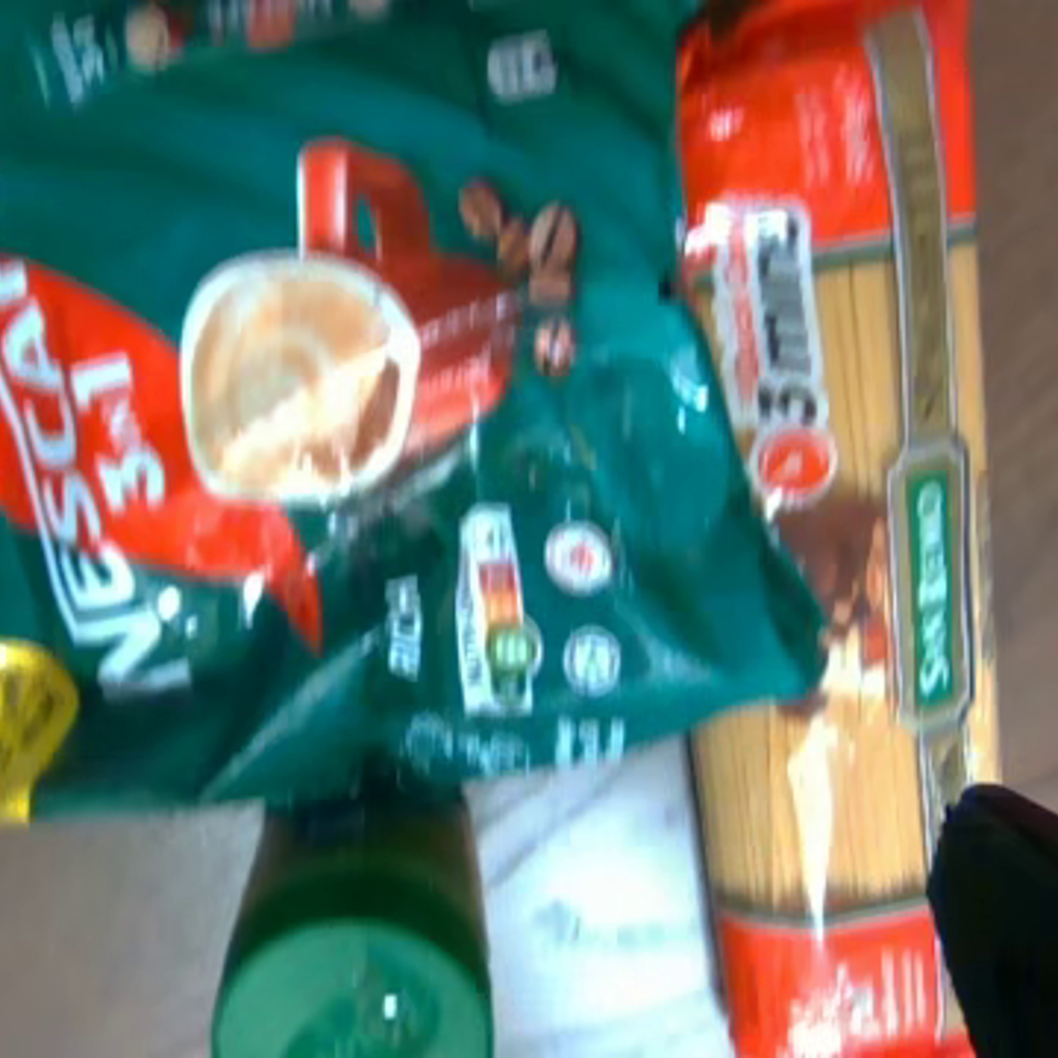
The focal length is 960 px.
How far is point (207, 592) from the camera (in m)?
0.212
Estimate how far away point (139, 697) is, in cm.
22.2
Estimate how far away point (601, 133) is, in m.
0.195
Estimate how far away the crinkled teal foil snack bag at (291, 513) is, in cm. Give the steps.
Real span ≈ 15.8 cm
Opposite edges: (183, 64), (355, 778)
Span in the image = √((355 - 183)² + (778 - 64)²) = 734 px
Depth = focal length × real span / span in the image = 960 × 15.8 / 734 = 20.7 cm
